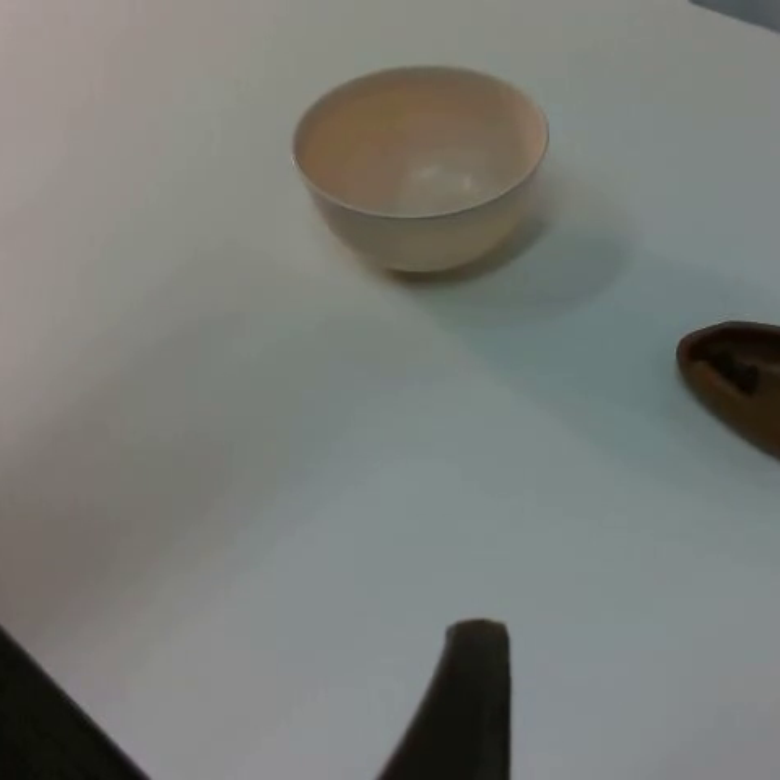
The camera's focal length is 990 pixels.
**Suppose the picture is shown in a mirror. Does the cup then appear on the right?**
no

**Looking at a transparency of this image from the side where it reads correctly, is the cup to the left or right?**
right

